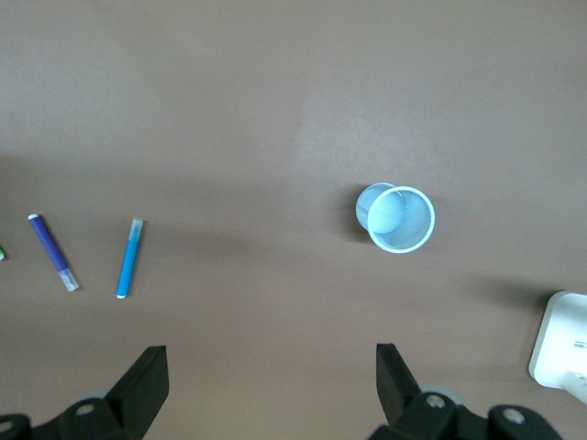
pre-approach end effector alignment for the blue cup (inches; positive means right and up) ... (+6.8, +1.0)
forward distance from the fingertips along the gripper's pointing direction to the blue cup (inches) ... 15.5
